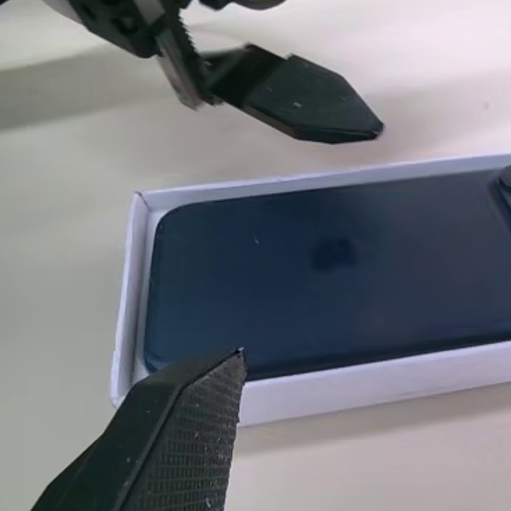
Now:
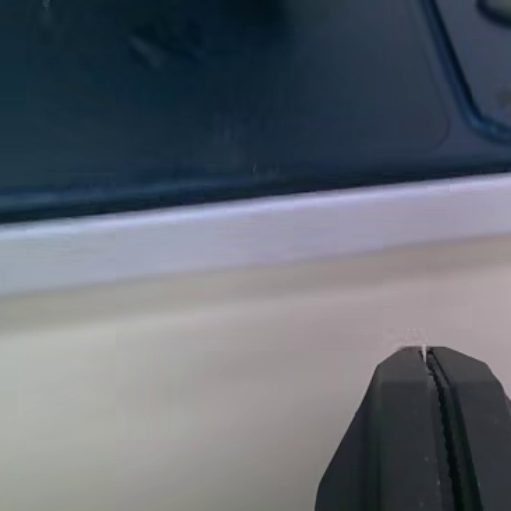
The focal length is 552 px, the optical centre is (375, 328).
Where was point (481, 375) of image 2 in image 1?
on the gripper
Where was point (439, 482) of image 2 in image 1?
on the gripper
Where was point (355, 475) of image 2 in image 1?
on the gripper
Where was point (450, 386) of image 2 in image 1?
on the gripper
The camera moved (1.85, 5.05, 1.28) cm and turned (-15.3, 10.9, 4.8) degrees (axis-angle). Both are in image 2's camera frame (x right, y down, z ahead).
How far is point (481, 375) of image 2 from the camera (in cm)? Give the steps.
Match in image 1: it moves with the camera, so can't triangulate
Estimated depth ≈ 8.0 cm
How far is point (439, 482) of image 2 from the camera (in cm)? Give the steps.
Match in image 1: it moves with the camera, so can't triangulate
Estimated depth ≈ 6.3 cm
